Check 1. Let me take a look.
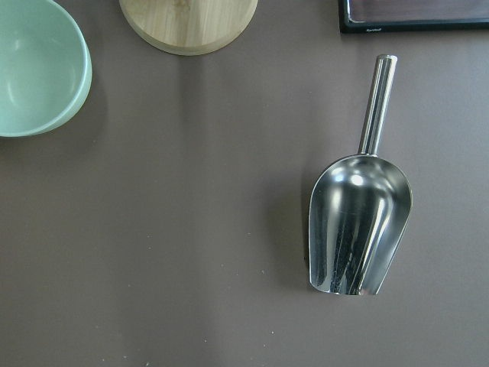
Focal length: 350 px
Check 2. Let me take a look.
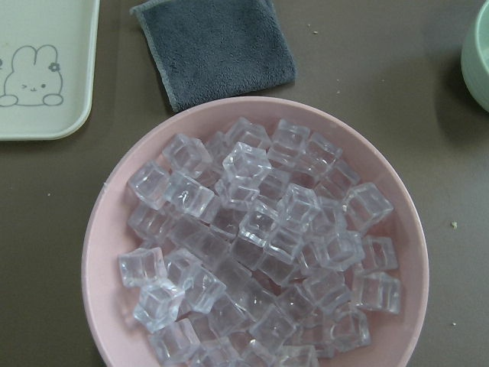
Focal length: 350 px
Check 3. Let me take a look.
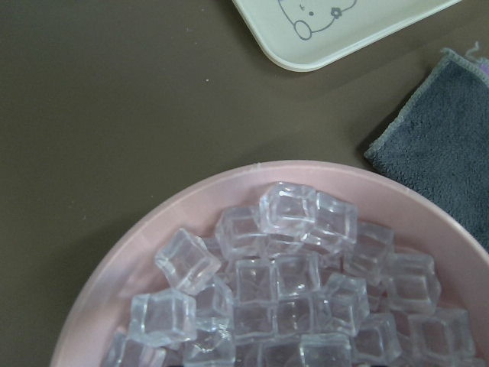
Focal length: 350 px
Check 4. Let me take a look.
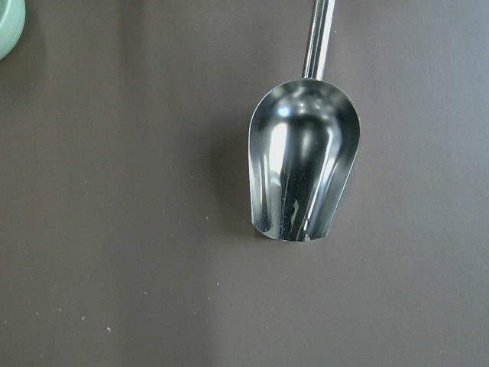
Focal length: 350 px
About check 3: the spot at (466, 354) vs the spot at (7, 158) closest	the spot at (466, 354)
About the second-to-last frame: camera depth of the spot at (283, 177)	16.5cm
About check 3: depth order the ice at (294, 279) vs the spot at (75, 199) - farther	the spot at (75, 199)
